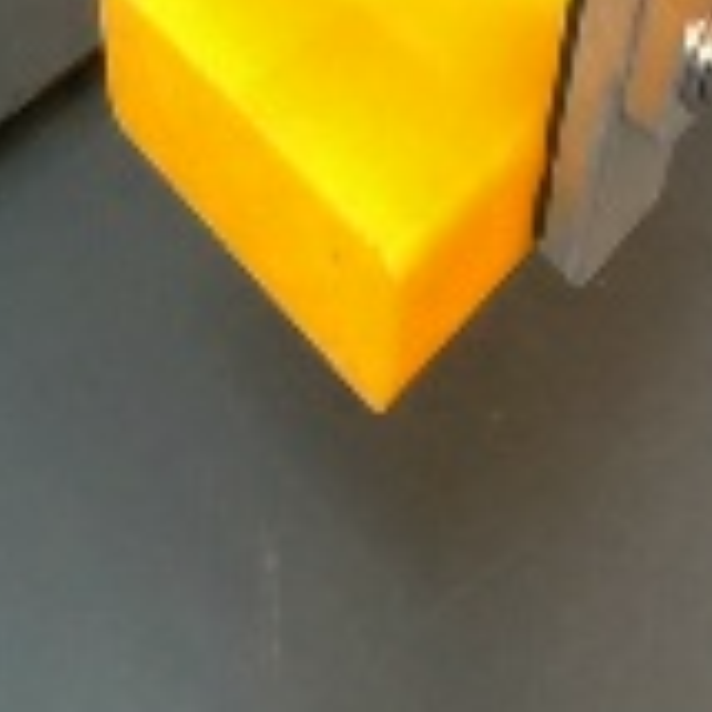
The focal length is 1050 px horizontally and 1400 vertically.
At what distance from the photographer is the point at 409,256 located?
116 millimetres

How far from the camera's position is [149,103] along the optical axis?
13.8 cm

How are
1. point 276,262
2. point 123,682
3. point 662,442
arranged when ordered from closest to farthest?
point 276,262
point 123,682
point 662,442

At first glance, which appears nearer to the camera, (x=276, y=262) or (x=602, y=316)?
(x=276, y=262)

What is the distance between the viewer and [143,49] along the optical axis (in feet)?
0.443

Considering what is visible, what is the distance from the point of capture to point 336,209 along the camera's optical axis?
0.119 meters

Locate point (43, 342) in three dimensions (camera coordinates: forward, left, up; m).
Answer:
(0.193, 0.058, 0.002)

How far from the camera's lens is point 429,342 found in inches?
4.89

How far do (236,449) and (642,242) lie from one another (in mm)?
85

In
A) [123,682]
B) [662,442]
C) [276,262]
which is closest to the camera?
[276,262]

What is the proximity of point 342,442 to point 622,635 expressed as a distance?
0.172 ft

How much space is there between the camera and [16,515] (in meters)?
0.177

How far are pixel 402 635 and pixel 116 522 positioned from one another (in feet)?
0.163

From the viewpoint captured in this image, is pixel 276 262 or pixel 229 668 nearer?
pixel 276 262

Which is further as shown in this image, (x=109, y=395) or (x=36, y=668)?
(x=109, y=395)

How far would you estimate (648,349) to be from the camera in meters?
0.194

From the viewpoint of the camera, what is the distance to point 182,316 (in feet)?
0.642

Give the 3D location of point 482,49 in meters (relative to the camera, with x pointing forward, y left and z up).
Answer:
(0.134, -0.016, 0.030)

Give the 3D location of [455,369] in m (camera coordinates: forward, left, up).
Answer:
(0.191, -0.018, -0.002)

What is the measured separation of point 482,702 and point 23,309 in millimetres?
100

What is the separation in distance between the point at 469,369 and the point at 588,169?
75 mm

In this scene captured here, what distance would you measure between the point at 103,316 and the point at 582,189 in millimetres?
105

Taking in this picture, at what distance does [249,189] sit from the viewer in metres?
0.128
